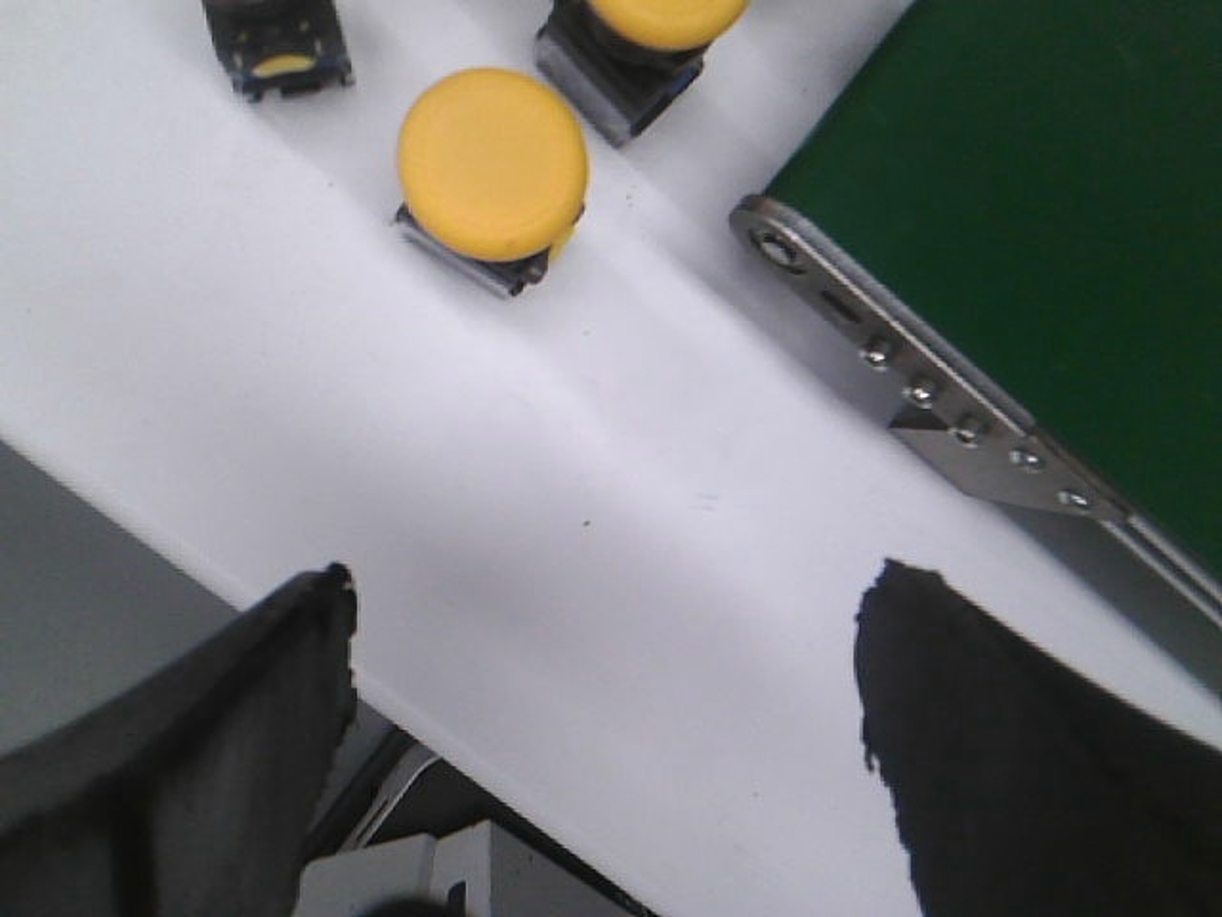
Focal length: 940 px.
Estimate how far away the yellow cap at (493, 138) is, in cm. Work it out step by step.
True size ≈ 3.8 cm
Edges: (493, 69), (493, 260)
Apparent size = 260 - 69 = 191 px
Distance from the camera = focal length · true size / apparent size = 940 · 3.8 / 191 = 18.7 cm
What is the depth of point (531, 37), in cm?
26.5
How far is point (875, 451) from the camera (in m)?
0.28
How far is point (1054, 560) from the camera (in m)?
0.29
